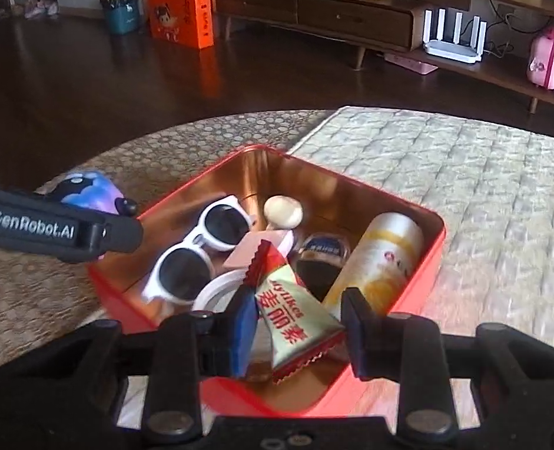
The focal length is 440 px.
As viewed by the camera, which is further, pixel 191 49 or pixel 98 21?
pixel 98 21

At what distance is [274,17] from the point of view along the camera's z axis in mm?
1964

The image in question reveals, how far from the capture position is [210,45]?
7.320 feet

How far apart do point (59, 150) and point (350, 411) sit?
1601 mm

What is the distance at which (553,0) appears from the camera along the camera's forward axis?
4.253 feet

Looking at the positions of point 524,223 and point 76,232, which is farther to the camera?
point 524,223

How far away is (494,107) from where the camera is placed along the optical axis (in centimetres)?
157.4

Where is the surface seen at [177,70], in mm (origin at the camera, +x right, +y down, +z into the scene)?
(-492, -745, 2011)

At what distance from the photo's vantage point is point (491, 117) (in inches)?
59.58

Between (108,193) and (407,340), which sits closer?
(407,340)

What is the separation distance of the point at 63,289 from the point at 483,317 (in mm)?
337

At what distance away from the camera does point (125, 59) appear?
2215mm

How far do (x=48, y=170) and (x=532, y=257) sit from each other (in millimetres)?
1531

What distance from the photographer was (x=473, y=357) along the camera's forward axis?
0.08 meters

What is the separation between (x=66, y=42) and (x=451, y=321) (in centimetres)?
317.8

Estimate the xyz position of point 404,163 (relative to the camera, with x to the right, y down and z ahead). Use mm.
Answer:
(135, -64, 450)

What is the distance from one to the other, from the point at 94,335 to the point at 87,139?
5.517 feet

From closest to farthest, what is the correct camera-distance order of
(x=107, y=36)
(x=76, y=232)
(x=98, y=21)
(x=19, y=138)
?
(x=76, y=232)
(x=19, y=138)
(x=107, y=36)
(x=98, y=21)

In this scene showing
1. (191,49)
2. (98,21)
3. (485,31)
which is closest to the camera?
(485,31)

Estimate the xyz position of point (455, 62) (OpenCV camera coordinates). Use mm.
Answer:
(710, -642, 1562)

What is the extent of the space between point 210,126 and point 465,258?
0.35 m

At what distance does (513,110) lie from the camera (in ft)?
5.09

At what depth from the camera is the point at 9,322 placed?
31.4cm
